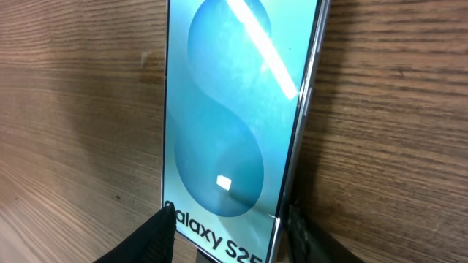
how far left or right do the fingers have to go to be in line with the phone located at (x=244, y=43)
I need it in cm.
That's 0.5 cm right.
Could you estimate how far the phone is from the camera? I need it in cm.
Roughly 8.3 cm from the viewpoint.
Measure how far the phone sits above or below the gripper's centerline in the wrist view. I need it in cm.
A correction of 6.4 cm up.
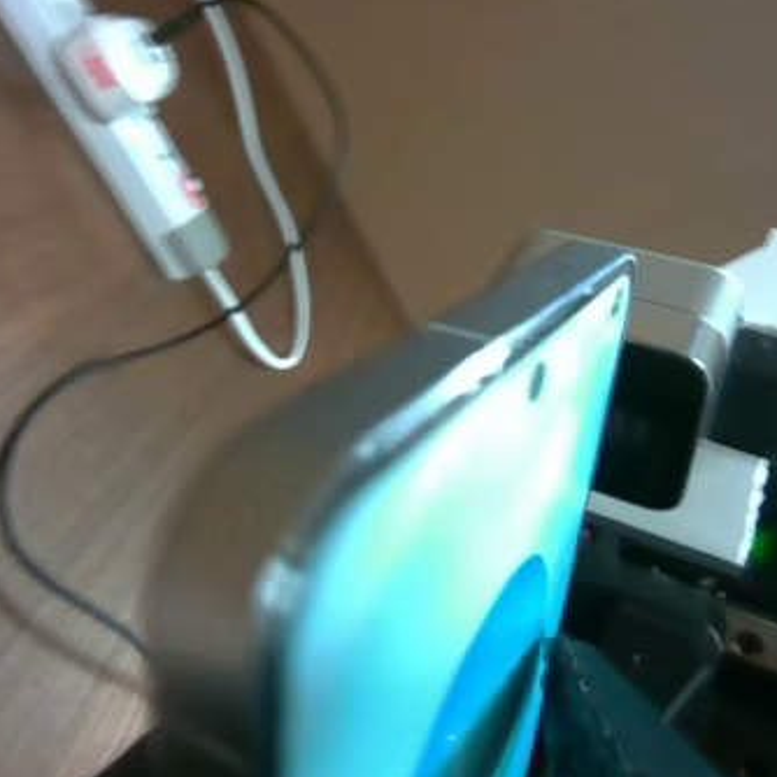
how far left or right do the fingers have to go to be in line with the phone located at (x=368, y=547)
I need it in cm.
That's 0.3 cm left.
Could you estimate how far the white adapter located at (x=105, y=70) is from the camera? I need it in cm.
Roughly 40.6 cm from the viewpoint.
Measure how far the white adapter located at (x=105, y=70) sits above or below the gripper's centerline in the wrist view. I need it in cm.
A correction of 5.7 cm up.
